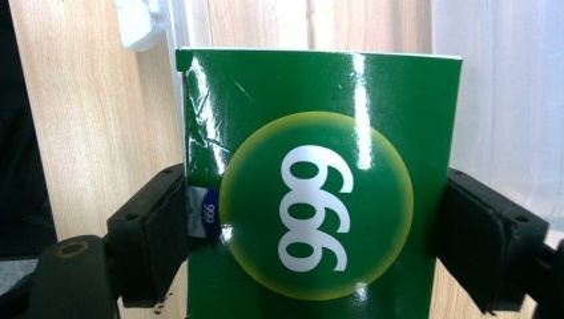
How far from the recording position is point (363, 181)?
8.0cm

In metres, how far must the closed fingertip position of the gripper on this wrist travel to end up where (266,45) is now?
0.148

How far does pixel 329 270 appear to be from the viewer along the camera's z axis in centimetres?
8.4

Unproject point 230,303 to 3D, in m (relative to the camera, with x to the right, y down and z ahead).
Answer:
(-0.015, 0.044, 0.087)

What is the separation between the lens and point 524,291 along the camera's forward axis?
2.56 inches

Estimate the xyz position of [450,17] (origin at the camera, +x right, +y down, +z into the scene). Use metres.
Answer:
(0.137, -0.115, 0.232)

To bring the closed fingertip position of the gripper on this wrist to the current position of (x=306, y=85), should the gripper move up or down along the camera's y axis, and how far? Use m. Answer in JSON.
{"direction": "up", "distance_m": 0.028}

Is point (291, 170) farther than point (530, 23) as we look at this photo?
No

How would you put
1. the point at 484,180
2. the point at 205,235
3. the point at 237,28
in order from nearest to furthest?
the point at 205,235
the point at 237,28
the point at 484,180

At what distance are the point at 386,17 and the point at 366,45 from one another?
0.088 feet

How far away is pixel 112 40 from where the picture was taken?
0.214 m

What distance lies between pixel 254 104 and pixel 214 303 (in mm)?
61

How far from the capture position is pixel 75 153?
0.222m

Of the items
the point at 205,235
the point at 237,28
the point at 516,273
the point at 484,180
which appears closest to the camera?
the point at 516,273

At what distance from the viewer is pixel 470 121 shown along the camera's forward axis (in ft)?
0.803

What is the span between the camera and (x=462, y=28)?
0.766 ft

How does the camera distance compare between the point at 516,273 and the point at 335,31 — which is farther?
the point at 335,31

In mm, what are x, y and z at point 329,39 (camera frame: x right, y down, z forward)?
(38, -95, 226)

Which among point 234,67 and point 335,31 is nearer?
point 234,67

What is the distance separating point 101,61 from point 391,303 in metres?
0.242

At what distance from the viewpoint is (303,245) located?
0.272 feet

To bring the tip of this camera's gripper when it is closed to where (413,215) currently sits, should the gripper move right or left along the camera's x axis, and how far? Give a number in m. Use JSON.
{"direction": "right", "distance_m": 0.029}

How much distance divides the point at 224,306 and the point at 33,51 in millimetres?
240

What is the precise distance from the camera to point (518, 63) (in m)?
0.241

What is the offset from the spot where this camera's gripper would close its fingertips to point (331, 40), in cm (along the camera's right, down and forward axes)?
(3.1, -10.2, 11.4)

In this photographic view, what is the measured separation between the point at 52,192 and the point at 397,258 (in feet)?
0.838

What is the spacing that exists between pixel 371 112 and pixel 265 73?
0.030m
